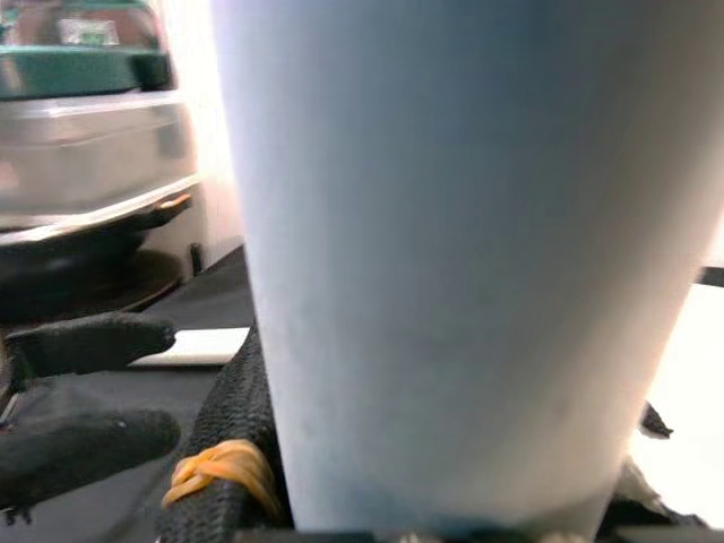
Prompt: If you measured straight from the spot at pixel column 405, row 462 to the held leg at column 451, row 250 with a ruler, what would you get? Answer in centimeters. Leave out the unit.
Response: 3

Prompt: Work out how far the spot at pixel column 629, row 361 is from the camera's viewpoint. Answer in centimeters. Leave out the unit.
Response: 5

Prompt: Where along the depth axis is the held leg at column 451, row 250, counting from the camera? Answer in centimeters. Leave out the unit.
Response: 4

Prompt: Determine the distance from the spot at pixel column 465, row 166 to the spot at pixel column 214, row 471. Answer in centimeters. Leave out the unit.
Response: 5

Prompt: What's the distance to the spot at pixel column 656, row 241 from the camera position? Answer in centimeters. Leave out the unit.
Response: 4

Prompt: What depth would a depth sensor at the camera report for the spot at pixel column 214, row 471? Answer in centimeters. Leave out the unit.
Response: 6

